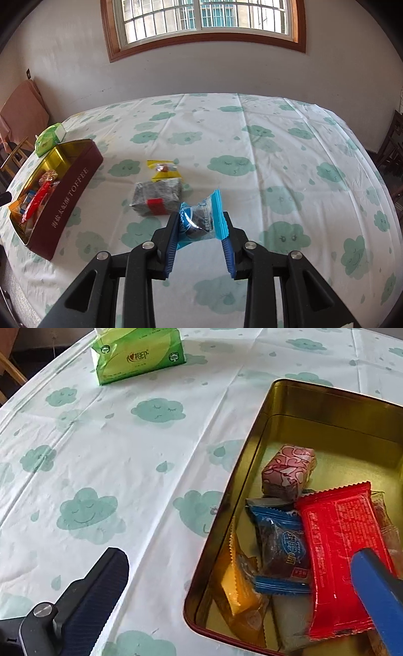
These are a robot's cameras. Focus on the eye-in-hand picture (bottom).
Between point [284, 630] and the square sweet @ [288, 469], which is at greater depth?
I'd go with the square sweet @ [288, 469].
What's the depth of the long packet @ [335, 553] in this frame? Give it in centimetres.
It's about 15.7 centimetres away.
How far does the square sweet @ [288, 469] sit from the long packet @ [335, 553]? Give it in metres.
0.076 metres or so.
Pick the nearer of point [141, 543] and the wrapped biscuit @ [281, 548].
The wrapped biscuit @ [281, 548] is in front.
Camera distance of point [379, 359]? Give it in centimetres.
Close to 35.2 centimetres.
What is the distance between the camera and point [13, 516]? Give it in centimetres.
26.0 centimetres or so.
